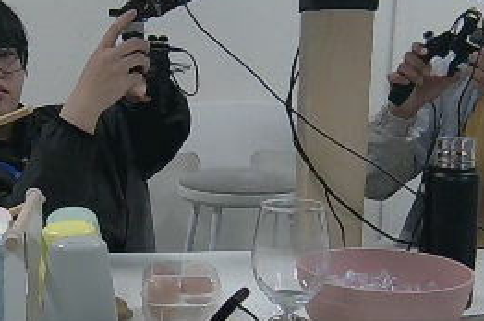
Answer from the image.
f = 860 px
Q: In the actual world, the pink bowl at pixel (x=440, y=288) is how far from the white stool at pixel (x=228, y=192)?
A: 1320 mm.
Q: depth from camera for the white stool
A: 2293 mm.
